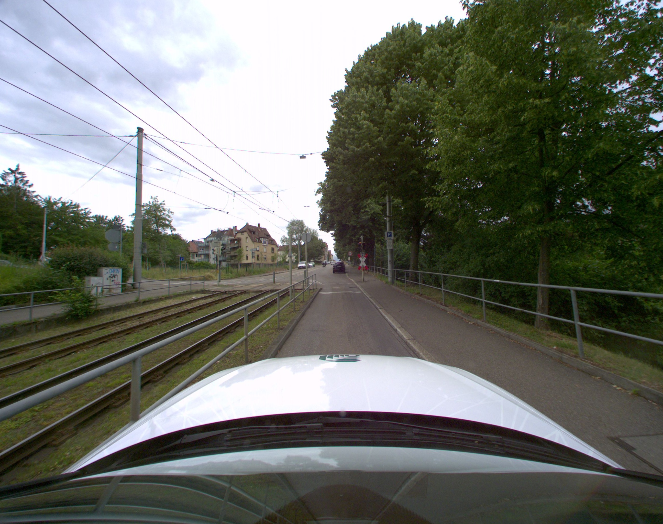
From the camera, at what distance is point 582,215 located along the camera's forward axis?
5.41m

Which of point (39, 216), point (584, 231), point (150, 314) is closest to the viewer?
point (584, 231)

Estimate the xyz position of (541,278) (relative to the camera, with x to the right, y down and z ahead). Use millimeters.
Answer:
(5340, 451, 6438)

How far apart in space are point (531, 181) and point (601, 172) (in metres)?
1.51

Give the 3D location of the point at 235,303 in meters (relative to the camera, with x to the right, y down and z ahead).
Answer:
(-5.09, 2.16, 12.54)

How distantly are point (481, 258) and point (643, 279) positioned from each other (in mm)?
3481

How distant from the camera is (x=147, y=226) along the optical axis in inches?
2157

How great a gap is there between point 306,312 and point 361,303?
239 cm

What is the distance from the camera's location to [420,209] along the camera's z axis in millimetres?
11184

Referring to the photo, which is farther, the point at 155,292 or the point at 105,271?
the point at 155,292

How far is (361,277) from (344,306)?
15.5 metres

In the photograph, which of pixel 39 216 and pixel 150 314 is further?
pixel 39 216

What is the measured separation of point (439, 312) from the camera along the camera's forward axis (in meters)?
6.67

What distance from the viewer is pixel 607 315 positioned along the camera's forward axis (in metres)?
6.84

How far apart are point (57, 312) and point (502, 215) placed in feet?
48.7

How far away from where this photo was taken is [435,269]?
11330 mm

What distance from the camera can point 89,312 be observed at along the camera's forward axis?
9.21 m

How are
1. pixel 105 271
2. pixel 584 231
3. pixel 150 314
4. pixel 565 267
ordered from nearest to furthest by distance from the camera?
1. pixel 584 231
2. pixel 565 267
3. pixel 150 314
4. pixel 105 271

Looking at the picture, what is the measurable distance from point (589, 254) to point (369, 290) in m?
8.47

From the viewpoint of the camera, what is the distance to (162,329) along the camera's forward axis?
26.2 ft

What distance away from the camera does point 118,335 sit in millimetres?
7175

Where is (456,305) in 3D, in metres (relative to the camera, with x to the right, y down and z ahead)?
(3.36, 1.25, 6.95)

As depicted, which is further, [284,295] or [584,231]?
[284,295]
